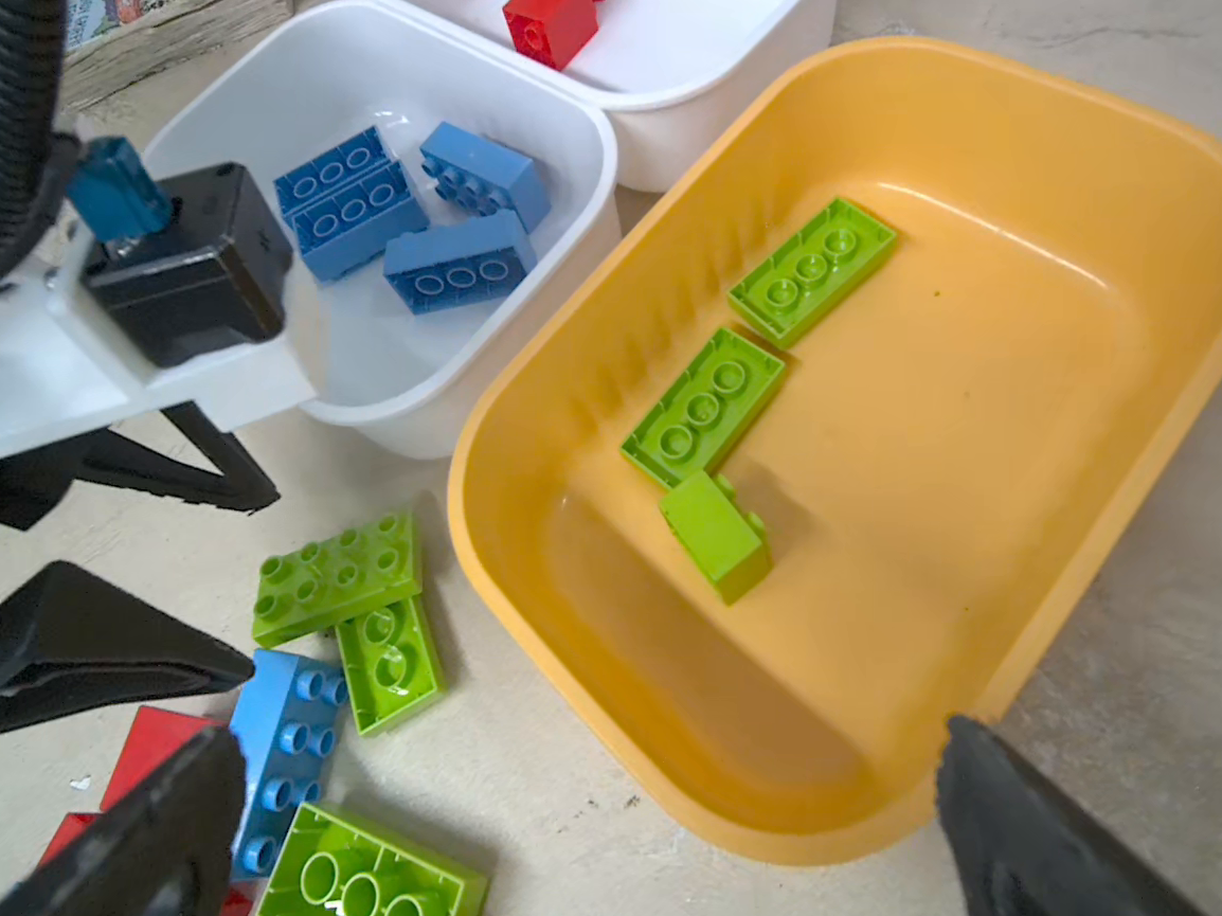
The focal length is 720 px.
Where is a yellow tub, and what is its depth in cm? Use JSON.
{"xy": [1215, 357], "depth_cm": 18.6}
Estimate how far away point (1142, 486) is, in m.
0.176
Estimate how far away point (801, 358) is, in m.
0.285
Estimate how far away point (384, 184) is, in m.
0.369
